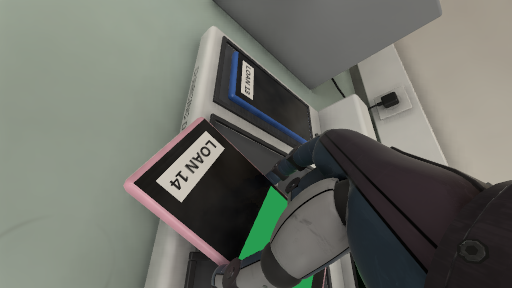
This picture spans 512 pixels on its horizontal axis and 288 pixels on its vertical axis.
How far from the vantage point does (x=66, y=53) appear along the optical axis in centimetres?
16.2

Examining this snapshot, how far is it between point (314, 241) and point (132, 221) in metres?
0.138

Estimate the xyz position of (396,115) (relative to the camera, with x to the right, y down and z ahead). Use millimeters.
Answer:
(404, -82, 629)

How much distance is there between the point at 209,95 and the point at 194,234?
0.135m

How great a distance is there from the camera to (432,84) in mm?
628

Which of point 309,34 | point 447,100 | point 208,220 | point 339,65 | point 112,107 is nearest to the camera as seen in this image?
point 208,220

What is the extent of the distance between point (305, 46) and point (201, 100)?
0.873 ft

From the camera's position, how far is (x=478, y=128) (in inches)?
20.52

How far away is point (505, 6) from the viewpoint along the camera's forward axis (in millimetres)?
572

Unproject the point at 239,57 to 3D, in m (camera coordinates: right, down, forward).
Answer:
(-0.019, -0.101, 0.255)

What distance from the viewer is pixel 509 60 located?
52.6 cm

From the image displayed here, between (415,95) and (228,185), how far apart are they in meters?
0.680

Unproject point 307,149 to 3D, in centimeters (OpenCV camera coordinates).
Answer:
(3.1, 0.3, 13.0)

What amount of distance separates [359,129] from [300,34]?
186 millimetres

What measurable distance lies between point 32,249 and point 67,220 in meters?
0.019

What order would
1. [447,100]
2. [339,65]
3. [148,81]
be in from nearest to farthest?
[148,81] < [339,65] < [447,100]

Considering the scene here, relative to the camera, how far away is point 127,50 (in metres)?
0.199

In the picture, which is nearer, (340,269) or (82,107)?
(82,107)

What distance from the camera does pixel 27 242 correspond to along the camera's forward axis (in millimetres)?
117

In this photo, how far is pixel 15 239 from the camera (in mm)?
115

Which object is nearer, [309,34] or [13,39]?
[13,39]

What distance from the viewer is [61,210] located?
13.1cm
